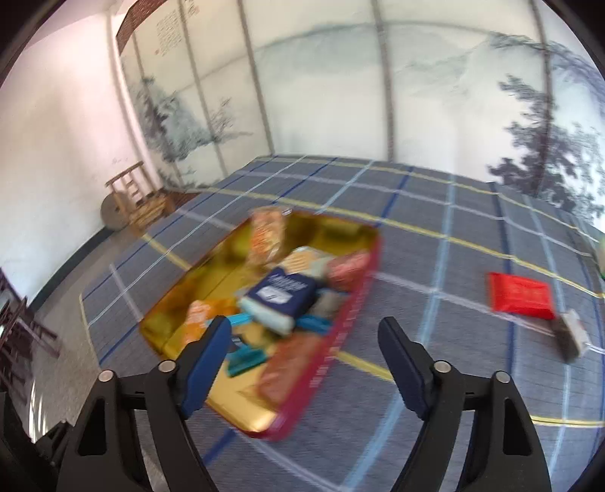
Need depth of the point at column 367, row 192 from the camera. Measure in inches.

16.8 inches.

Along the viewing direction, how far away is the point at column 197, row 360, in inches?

2.8 inches.

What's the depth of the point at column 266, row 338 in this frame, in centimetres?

22.2 centimetres.

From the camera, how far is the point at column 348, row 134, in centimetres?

69.4 centimetres.

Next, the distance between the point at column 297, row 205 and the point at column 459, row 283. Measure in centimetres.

30.3 centimetres.

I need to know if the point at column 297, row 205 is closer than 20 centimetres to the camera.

No.

